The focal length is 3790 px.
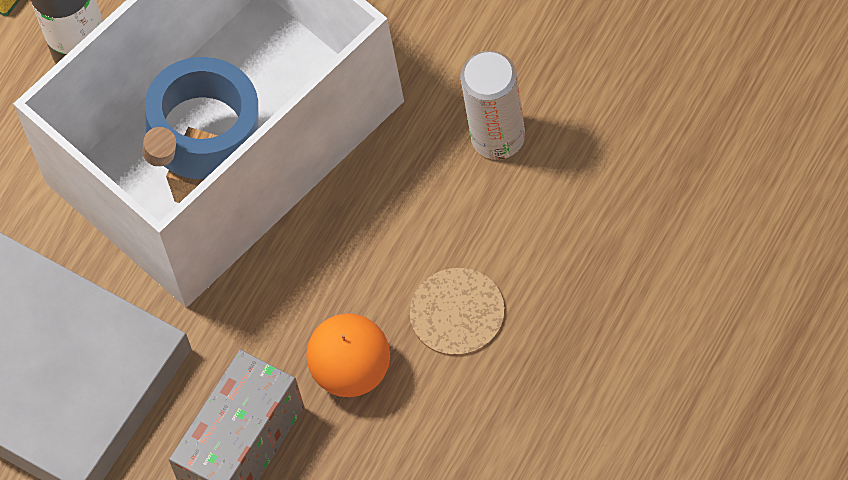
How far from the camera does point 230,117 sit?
12.217ft

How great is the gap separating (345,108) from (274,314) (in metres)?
0.209

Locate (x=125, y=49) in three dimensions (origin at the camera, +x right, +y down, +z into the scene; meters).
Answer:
(-0.287, -0.183, 3.644)

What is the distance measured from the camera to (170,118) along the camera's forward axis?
12.235 ft

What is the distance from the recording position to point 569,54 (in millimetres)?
3723

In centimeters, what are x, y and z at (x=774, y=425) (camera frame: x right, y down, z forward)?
(32.7, 17.3, 353.7)

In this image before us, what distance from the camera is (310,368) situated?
139.96 inches

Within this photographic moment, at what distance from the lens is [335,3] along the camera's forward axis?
362.6 cm

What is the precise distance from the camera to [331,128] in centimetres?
362.9

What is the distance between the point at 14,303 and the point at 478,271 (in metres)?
0.444

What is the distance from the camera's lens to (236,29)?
3765 millimetres

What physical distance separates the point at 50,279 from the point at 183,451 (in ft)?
0.794

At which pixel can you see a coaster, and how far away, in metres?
(457, 311), 3.611 metres

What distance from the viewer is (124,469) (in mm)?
3577

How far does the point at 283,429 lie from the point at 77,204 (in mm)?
316
